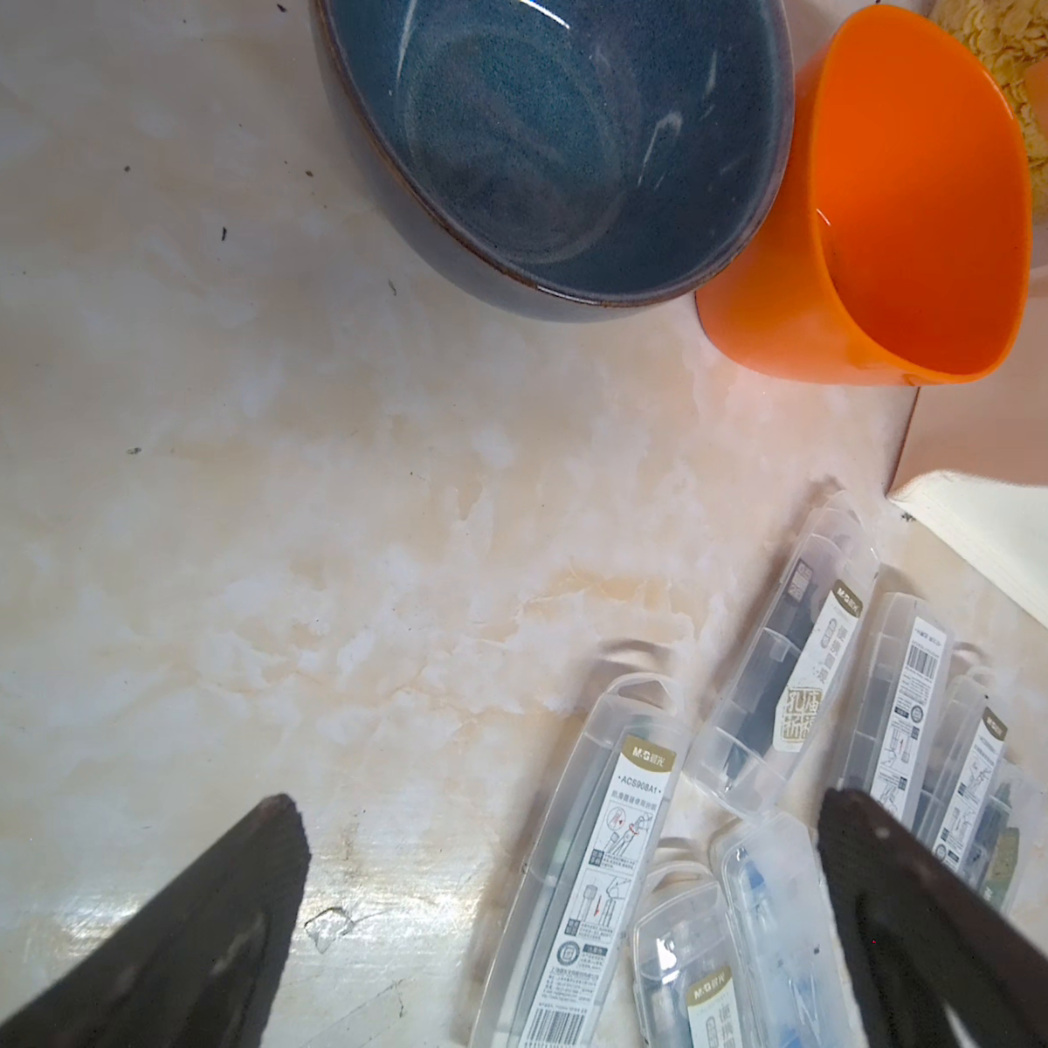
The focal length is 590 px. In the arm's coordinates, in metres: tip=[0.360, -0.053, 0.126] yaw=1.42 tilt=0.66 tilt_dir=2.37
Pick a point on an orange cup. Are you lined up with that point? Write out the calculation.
Orange cup: pixel (855, 256)
Going straight down, the gripper lands at: (419, 681)
Offset right in the picture: about 0.194 m
Offset up in the picture: about 0.165 m
Picture right, in the arm's axes = (cos(yaw), sin(yaw)) = (cos(1.42), sin(1.42)) = (0.150, 0.989)
Picture up, in the arm's axes = (-sin(yaw), cos(yaw)) = (-0.989, 0.150)
Move = offset right * picture right + offset up * picture up = 0.194 * (0.150, 0.989) + 0.165 * (-0.989, 0.150) = (-0.134, 0.217) m
New position = tip + move = (0.360, -0.053) + (-0.134, 0.217) = (0.226, 0.164) m
Length of the move = sqrt((-0.134)^2 + 0.217^2) = 0.255 m
Lined up (within 0.02 m)? 0.255 >= 0.02, so no
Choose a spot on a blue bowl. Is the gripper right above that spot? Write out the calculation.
Blue bowl: pixel (569, 136)
Going straight down, the gripper lands at: (419, 681)
Offset right in the picture: about 0.049 m
Offset up in the picture: about 0.179 m
Picture right, in the arm's axes = (cos(yaw), sin(yaw)) = (cos(1.42), sin(1.42)) = (0.150, 0.989)
Picture up, in the arm's axes = (-sin(yaw), cos(yaw)) = (-0.989, 0.150)
Move = offset right * picture right + offset up * picture up = 0.049 * (0.150, 0.989) + 0.179 * (-0.989, 0.150) = (-0.170, 0.075) m
New position = tip + move = (0.360, -0.053) + (-0.170, 0.075) = (0.190, 0.022) m
Length of the move = sqrt((-0.170)^2 + 0.075^2) = 0.186 m
Lined up (within 0.02 m)? 0.186 >= 0.02, so no
